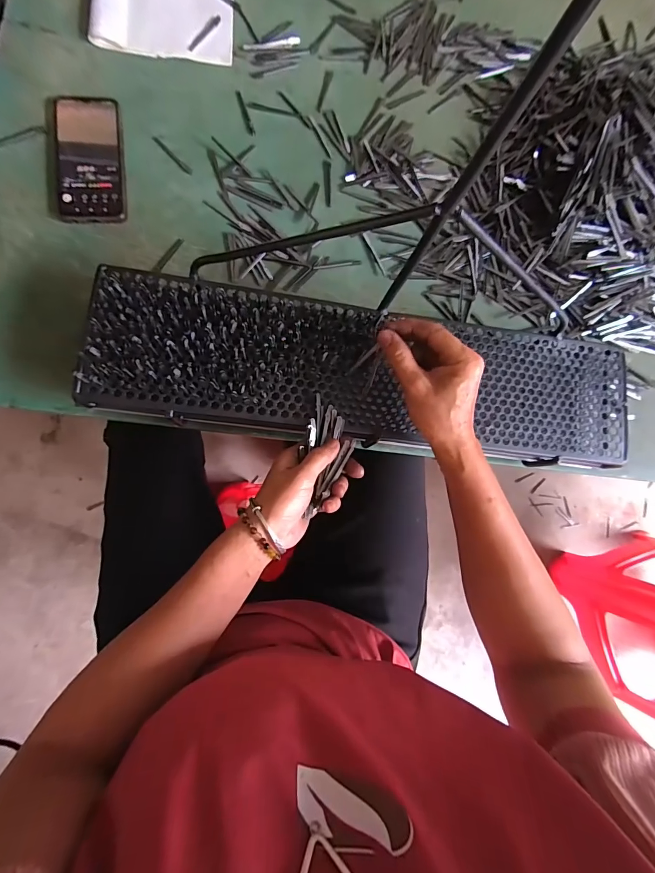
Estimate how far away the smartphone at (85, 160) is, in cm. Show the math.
Opposite edges: (85, 98), (92, 223)
Real span across the view ≈ 15.2 cm
Span in pixels = √((92 - 85)² + (223 - 98)²) = 125 px
Focal length ≈ 370 px
Distance = focal length × real span / span in pixels = 370 × 15.2 / 125 = 45.0 cm
